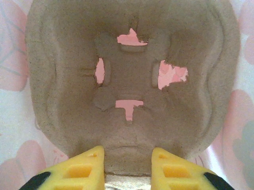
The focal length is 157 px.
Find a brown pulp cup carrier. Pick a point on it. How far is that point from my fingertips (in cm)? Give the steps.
Where the fingertips would meet: at (128, 156), depth ≈ 9.3 cm
Brown pulp cup carrier: at (131, 78), depth ≈ 11.4 cm
Forward = object depth − fingertip depth = 11.4 − 9.3 = 2.1 cm
Right of the fingertips ≈ 0.2 cm
Down from the fingertips ≈ -4.9 cm
Total distance = √(forward² + right² + down²) = √(2.1² + 0.2² + (-4.9)²) = 5.3 cm
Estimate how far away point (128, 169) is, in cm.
8.6
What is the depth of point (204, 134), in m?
0.089
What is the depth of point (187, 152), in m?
0.089
